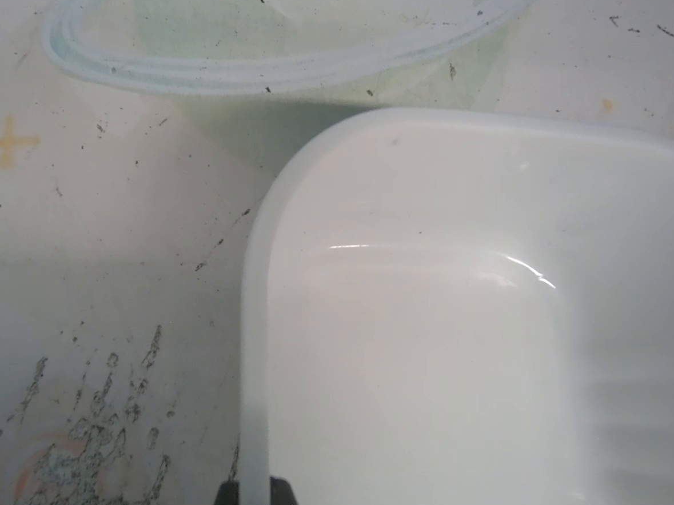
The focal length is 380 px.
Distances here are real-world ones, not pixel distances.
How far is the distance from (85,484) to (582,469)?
194mm

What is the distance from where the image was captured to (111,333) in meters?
0.136

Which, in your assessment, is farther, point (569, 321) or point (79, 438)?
point (569, 321)

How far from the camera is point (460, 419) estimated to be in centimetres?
16.6

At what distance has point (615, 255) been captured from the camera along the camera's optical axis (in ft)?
0.568

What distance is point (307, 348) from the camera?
0.150 meters

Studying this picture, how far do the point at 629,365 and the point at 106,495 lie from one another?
0.205 meters

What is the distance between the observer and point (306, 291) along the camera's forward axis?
154mm

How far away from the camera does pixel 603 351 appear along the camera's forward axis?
183 millimetres

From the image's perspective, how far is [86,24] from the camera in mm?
166

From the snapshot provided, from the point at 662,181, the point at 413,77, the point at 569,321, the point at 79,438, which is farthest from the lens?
the point at 413,77

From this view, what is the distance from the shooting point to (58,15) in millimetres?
163

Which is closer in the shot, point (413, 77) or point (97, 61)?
point (97, 61)

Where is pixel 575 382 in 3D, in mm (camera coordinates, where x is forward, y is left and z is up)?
(185, -96, -51)

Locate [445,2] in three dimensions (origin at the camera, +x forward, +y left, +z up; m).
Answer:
(0.231, -0.055, 0.127)

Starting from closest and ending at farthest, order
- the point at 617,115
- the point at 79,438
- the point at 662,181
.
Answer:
the point at 79,438, the point at 662,181, the point at 617,115

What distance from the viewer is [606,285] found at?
0.590 feet

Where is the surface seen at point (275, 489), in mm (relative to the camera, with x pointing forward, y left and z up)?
(86, 15, -51)

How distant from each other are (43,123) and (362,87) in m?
0.150

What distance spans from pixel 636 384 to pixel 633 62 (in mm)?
174

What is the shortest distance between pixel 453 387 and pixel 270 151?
122 mm

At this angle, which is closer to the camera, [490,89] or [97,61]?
[97,61]

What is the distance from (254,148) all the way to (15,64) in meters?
0.115
